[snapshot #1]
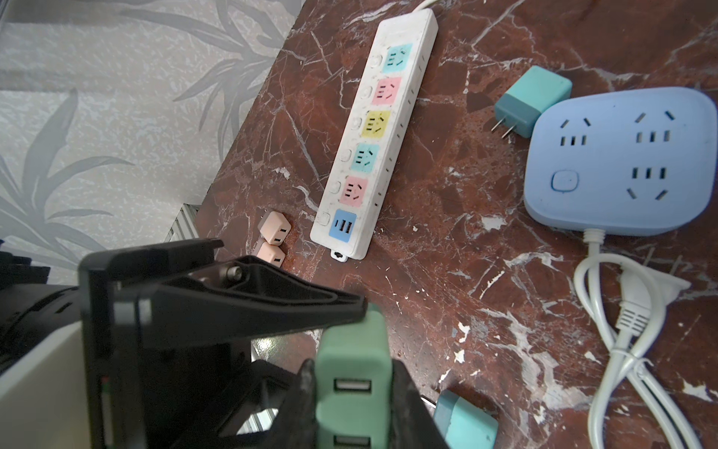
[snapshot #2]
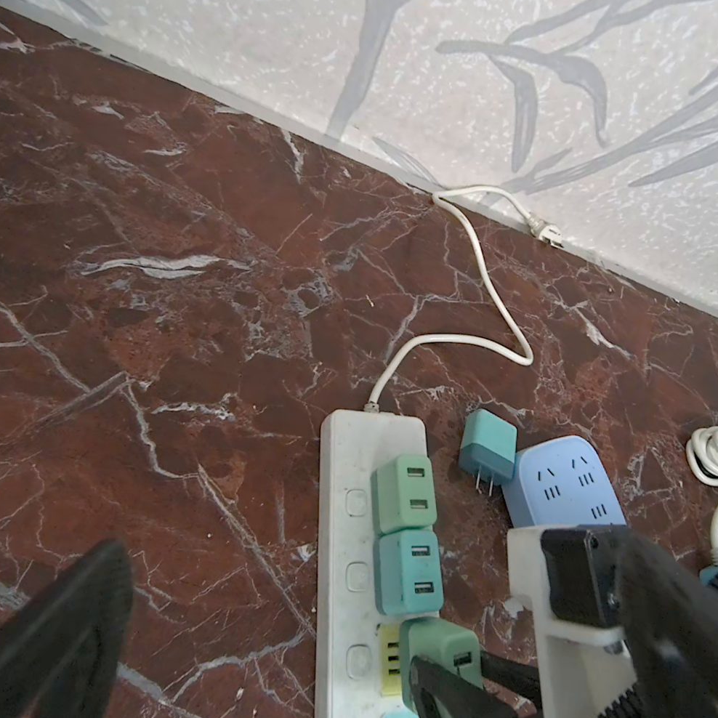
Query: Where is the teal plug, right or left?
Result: Right.
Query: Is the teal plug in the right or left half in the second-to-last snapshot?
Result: Right.
